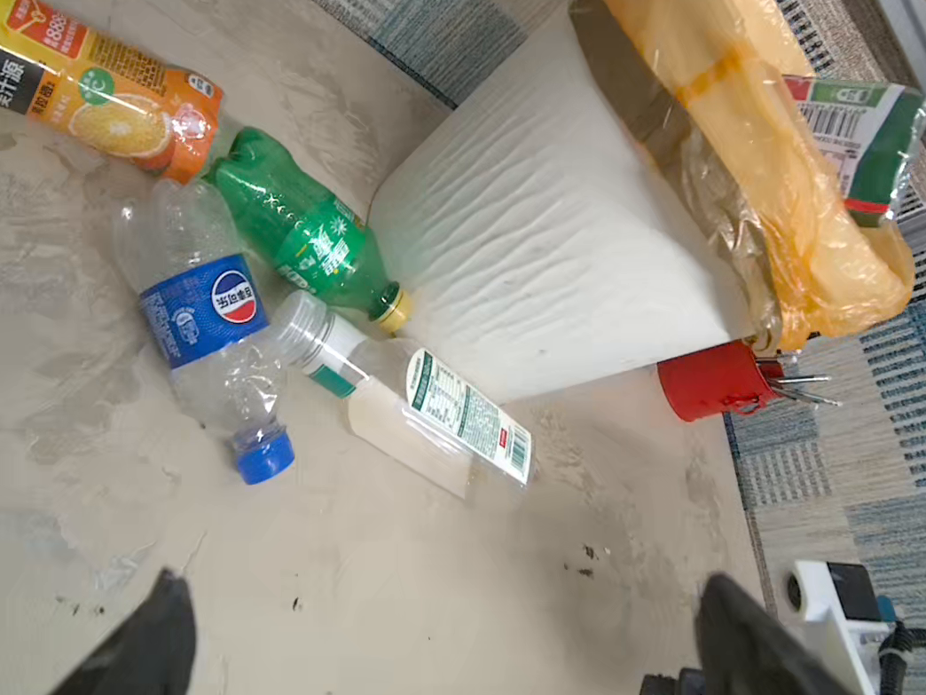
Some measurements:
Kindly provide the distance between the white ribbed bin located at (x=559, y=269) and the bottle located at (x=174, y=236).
0.214 metres
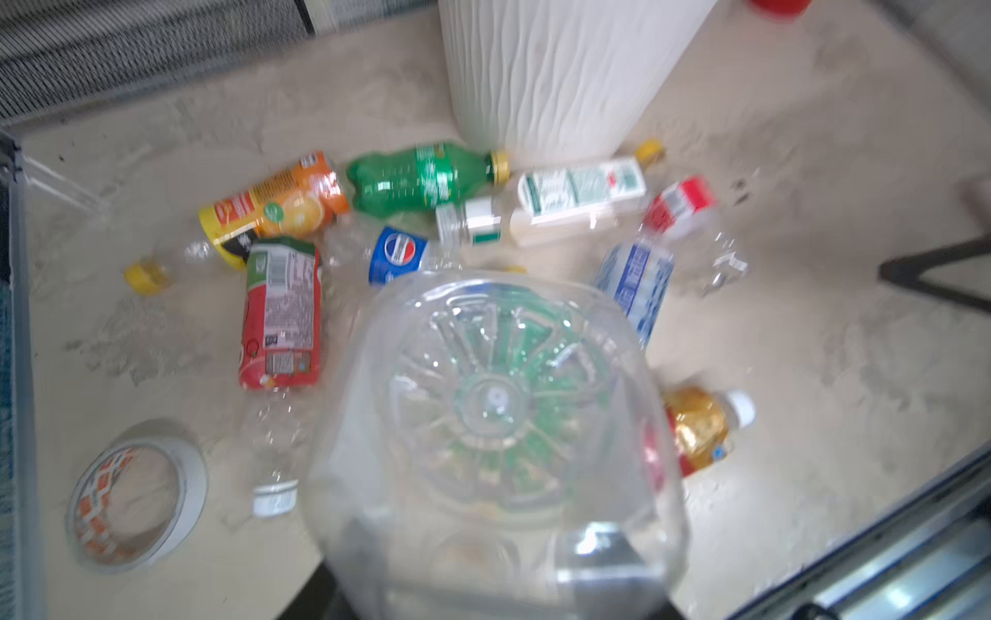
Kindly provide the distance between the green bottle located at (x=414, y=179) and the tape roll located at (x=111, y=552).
0.379 metres
